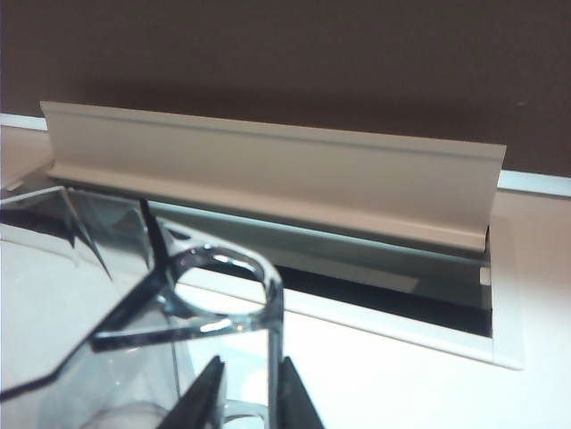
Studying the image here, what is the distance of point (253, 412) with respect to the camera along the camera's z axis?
16.6cm

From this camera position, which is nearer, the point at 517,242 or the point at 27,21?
the point at 517,242

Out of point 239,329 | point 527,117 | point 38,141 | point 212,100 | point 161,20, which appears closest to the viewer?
point 239,329

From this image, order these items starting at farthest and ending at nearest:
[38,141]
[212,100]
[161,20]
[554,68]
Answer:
[38,141]
[212,100]
[161,20]
[554,68]

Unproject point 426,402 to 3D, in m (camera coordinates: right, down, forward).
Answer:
(0.056, 0.078, 0.168)

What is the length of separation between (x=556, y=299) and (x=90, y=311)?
24.4cm

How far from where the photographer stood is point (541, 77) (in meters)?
0.233

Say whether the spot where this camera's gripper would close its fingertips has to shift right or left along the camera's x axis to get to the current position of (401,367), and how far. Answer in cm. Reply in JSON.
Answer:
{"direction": "right", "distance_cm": 5.8}

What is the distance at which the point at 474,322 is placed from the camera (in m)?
0.200

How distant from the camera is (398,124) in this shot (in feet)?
0.922

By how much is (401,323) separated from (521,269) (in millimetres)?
81

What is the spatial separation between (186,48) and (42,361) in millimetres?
227

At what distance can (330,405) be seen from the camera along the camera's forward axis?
0.170m

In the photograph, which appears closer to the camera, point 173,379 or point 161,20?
point 173,379

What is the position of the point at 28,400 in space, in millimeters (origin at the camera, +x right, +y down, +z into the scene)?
(-111, 79, 171)

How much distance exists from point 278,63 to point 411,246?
6.08 inches

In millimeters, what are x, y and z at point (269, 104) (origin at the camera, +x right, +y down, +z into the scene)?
(-16, -83, 308)

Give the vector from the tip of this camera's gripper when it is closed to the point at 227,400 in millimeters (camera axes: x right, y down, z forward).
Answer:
(-17, 41, 75)

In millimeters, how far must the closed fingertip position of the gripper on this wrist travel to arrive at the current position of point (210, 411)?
16

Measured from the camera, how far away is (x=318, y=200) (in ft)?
0.958

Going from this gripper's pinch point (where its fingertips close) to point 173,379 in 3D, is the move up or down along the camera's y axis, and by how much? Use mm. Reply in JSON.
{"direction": "down", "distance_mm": 35}

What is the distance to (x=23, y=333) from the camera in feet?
0.682

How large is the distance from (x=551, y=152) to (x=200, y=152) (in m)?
0.240

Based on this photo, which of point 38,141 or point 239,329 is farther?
point 38,141

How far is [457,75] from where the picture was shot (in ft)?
0.814

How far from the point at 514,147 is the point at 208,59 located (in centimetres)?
22.2

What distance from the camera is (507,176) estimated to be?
285mm
